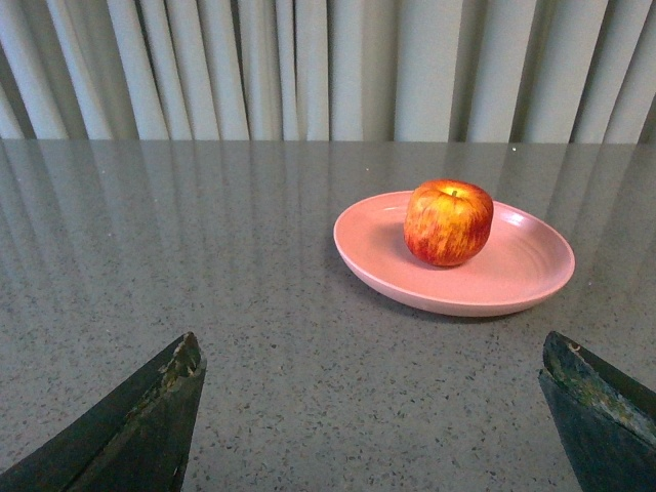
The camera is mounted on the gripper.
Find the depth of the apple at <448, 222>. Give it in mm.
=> 306 millimeters
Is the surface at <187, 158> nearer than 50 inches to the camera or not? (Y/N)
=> Y
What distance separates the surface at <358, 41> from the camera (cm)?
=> 63.4 centimeters
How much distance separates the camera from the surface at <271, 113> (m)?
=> 0.701 meters
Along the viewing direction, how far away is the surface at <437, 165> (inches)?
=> 24.1 inches
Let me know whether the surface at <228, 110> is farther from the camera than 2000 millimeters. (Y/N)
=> N
